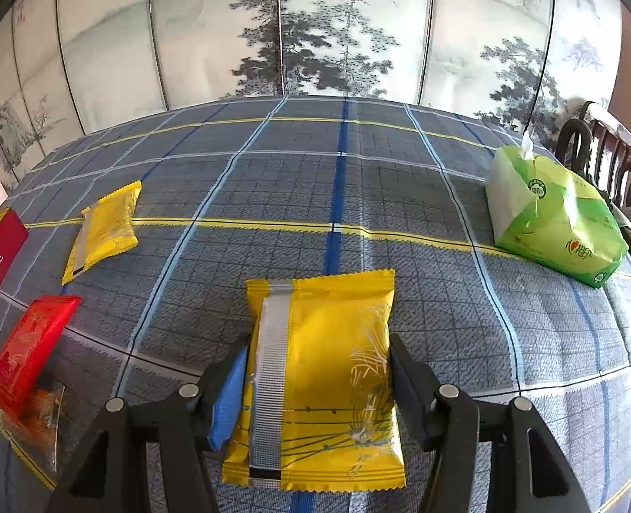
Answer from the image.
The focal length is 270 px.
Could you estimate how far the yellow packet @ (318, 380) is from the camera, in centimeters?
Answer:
9.0 cm
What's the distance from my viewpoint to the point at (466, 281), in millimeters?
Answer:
148 mm
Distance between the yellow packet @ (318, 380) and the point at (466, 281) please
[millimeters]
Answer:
114 mm
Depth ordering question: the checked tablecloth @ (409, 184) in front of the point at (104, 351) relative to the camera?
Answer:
No
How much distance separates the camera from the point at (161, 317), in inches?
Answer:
5.2 in
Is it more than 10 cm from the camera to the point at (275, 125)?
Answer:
Yes
